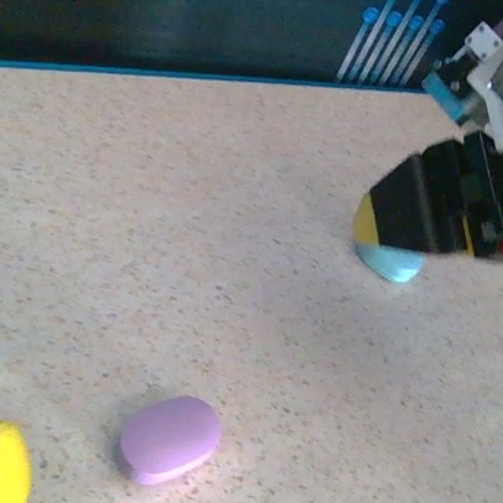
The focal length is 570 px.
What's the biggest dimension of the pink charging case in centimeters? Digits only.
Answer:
5.9
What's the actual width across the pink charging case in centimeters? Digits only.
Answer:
4.2
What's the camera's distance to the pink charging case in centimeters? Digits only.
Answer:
32.5
